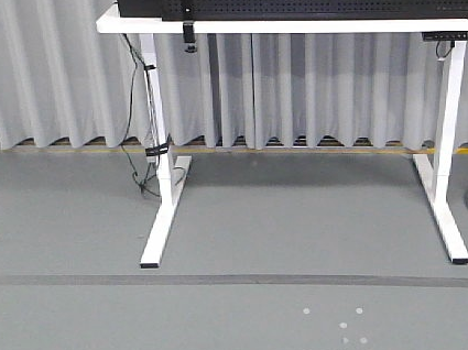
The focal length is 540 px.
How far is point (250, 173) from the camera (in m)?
2.293
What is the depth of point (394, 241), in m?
1.968
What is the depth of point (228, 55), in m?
2.336
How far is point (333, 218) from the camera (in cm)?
210.0
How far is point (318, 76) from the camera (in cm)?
233.7
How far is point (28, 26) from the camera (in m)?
2.306
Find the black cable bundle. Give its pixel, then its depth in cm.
(142, 138), 248.0 cm
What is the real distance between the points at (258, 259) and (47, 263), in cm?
73.1
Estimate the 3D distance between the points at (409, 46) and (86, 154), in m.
1.540
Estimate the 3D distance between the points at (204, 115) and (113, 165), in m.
0.446
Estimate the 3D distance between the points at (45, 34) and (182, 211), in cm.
102.6
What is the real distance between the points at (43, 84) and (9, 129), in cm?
28.0
